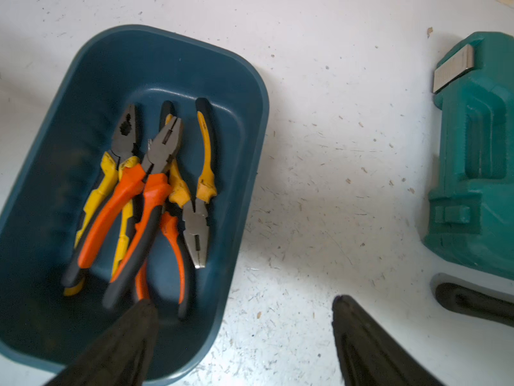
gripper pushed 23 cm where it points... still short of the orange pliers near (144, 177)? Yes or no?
No
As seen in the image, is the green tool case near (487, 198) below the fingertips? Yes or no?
No
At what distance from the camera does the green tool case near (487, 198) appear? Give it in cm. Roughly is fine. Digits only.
20
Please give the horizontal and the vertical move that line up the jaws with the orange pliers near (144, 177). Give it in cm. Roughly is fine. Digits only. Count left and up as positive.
10, 1
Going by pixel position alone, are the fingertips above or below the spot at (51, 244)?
Below
